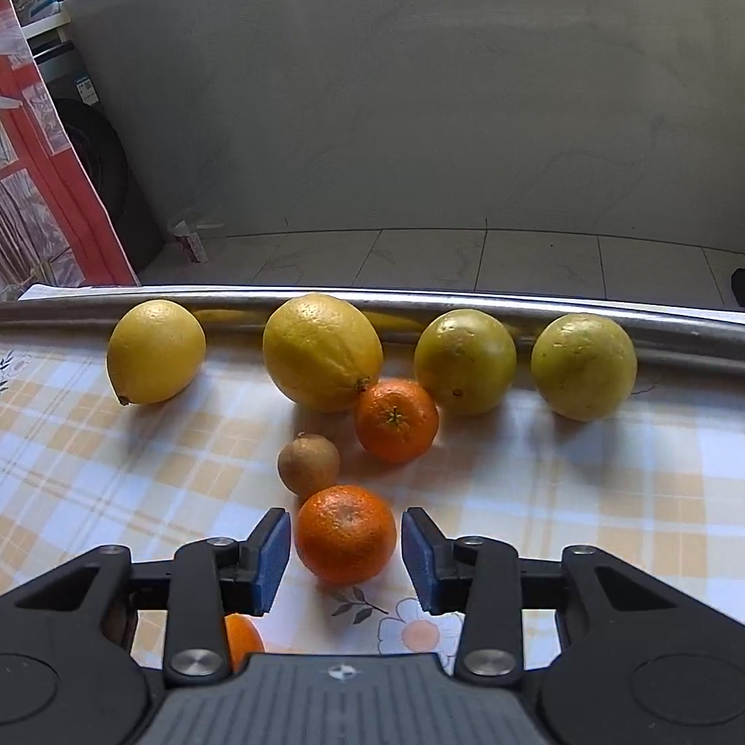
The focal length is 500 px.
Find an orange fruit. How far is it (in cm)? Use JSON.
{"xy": [347, 535], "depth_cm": 16.9}
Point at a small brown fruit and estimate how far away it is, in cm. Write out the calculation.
Pixel: (306, 460)
Edges: (281, 479), (336, 449)
Size in pixels = √((336 - 281)² + (479 - 449)²) = 63 px
Actual size ≈ 2.7 cm
Distance = focal length · actual size / size in pixels = 500 · 2.7 / 63 = 21.4 cm
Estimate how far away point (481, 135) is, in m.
1.041
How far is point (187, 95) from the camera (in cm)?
118.4
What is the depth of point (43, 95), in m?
0.649
